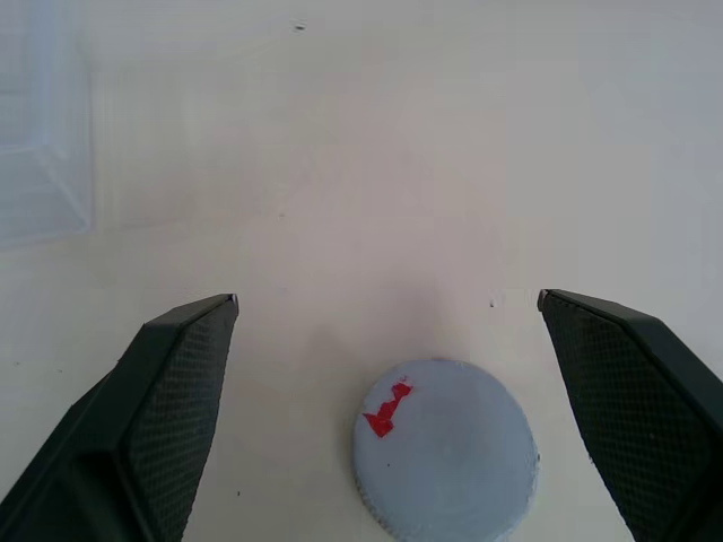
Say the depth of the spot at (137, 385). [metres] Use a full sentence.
The range from the camera to the spot at (137, 385) is 0.062 m.
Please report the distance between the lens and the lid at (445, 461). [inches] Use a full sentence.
Seen from the camera, the lid at (445, 461) lies at a depth of 4.3 in.
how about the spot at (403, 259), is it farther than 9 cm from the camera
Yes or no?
Yes
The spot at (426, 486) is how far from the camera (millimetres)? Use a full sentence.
Relative to the camera, the spot at (426, 486) sits at a depth of 106 mm.
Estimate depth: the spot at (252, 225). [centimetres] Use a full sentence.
The depth of the spot at (252, 225) is 16.3 cm.
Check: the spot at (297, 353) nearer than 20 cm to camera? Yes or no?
Yes
